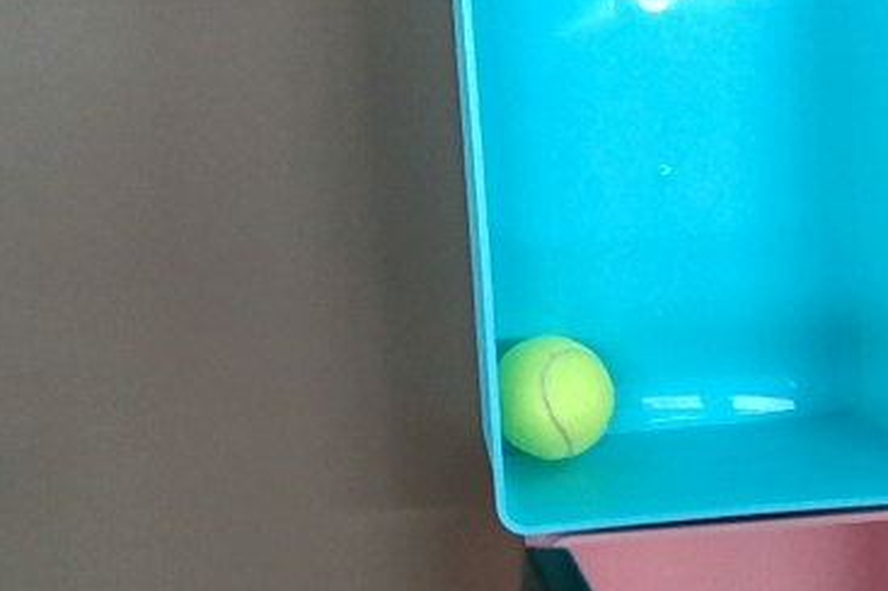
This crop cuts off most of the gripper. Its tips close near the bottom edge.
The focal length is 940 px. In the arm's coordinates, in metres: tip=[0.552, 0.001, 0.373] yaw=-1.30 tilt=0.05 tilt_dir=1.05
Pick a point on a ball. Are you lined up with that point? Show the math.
Ball: pixel (555, 381)
Where the gripper would land: (312, 275)
Gap right in the picture ~ 0.126 m
Gap up in the picture ~ -0.050 m
Picture right, in the arm's axes = (cos(yaw), sin(yaw)) = (cos(-1.30), sin(-1.30)) = (0.267, -0.964)
Picture up, in the arm's axes = (-sin(yaw), cos(yaw)) = (0.964, 0.267)
Move = gap right * picture right + gap up * picture up = 0.126 * (0.267, -0.964) + (-0.050) * (0.964, 0.267) = (-0.015, -0.135) m
Target = tip + move = (0.552, 0.001) + (-0.015, -0.135) = (0.537, -0.134) m
Distance to move = sqrt((-0.015)**2 + (-0.135)**2) = 0.136 m
Lined up (within 0.02 m)? 0.136 >= 0.02, so no
